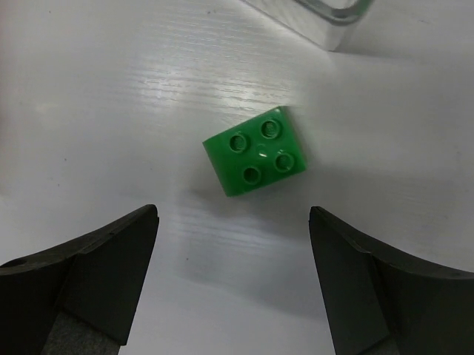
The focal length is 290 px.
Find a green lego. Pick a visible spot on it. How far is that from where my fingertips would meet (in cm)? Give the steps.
Where the fingertips would meet: pixel (232, 212), depth ≈ 14.9 cm
Green lego: pixel (257, 153), depth ≈ 13.5 cm
Ahead = object depth − fingertip depth = 13.5 − 14.9 = -1.4 cm
Right of the fingertips ≈ 1.2 cm
Down from the fingertips ≈ -2.9 cm
Total distance = √(ahead² + right² + down²) = √((-1.4)² + 1.2² + (-2.9)²) = 3.4 cm
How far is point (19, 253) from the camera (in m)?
0.218
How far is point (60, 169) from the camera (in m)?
0.190
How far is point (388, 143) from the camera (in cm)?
13.8
